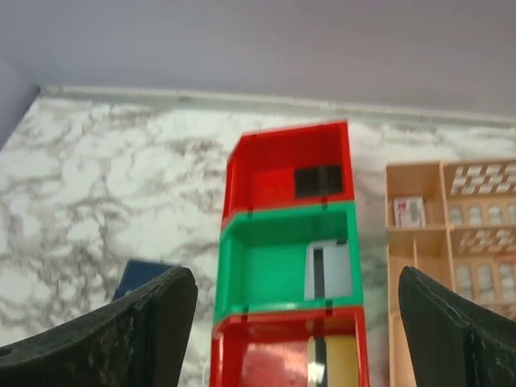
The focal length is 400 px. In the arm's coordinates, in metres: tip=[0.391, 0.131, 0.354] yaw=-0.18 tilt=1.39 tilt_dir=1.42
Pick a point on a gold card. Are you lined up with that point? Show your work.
Gold card: pixel (340, 380)
Spot straight below the gripper: (354, 381)
Error right in the image: about -0.019 m
Error up in the image: about 0.011 m
Image right, in the arm's axes = (cos(yaw), sin(yaw)) = (cos(-0.18), sin(-0.18)) = (0.984, -0.179)
Image up, in the arm's axes = (-sin(yaw), cos(yaw)) = (0.179, 0.984)
Move = error right * image right + error up * image up = -0.019 * (0.984, -0.179) + 0.011 * (0.179, 0.984) = (-0.017, 0.014) m
Target = tip + move = (0.391, 0.131) + (-0.017, 0.014) = (0.374, 0.145) m
Distance to move = sqrt((-0.017)^2 + 0.014^2) = 0.022 m
Lined up (within 0.02 m)? 0.022 >= 0.02, so no
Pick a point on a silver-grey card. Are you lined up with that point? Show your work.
Silver-grey card: pixel (327, 270)
Spot straight below the gripper: (354, 381)
Error right in the image: about -0.030 m
Error up in the image: about 0.140 m
Image right, in the arm's axes = (cos(yaw), sin(yaw)) = (cos(-0.18), sin(-0.18)) = (0.984, -0.179)
Image up, in the arm's axes = (-sin(yaw), cos(yaw)) = (0.179, 0.984)
Move = error right * image right + error up * image up = -0.030 * (0.984, -0.179) + 0.140 * (0.179, 0.984) = (-0.004, 0.143) m
Target = tip + move = (0.391, 0.131) + (-0.004, 0.143) = (0.387, 0.274) m
Distance to move = sqrt((-0.004)^2 + 0.143^2) = 0.143 m
Lined up (within 0.02 m)? 0.143 >= 0.02, so no
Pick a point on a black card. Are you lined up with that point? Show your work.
Black card: pixel (320, 181)
Spot straight below the gripper: (354, 381)
Error right in the image: about -0.036 m
Error up in the image: about 0.275 m
Image right, in the arm's axes = (cos(yaw), sin(yaw)) = (cos(-0.18), sin(-0.18)) = (0.984, -0.179)
Image up, in the arm's axes = (-sin(yaw), cos(yaw)) = (0.179, 0.984)
Move = error right * image right + error up * image up = -0.036 * (0.984, -0.179) + 0.275 * (0.179, 0.984) = (0.014, 0.277) m
Target = tip + move = (0.391, 0.131) + (0.014, 0.277) = (0.405, 0.408) m
Distance to move = sqrt(0.014^2 + 0.277^2) = 0.277 m
Lined up (within 0.02 m)? 0.277 >= 0.02, so no
